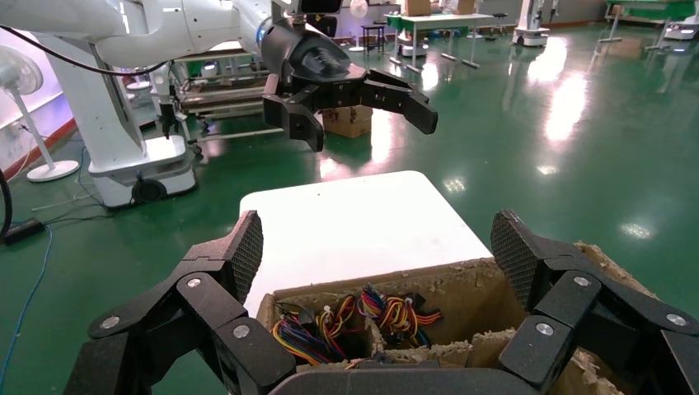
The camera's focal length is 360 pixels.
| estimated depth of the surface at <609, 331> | 9 centimeters. |
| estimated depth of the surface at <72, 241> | 174 centimeters. |
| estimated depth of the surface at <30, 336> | 132 centimeters. |
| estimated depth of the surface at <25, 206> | 199 centimeters. |
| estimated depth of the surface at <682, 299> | 129 centimeters. |
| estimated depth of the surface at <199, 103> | 244 centimeters. |
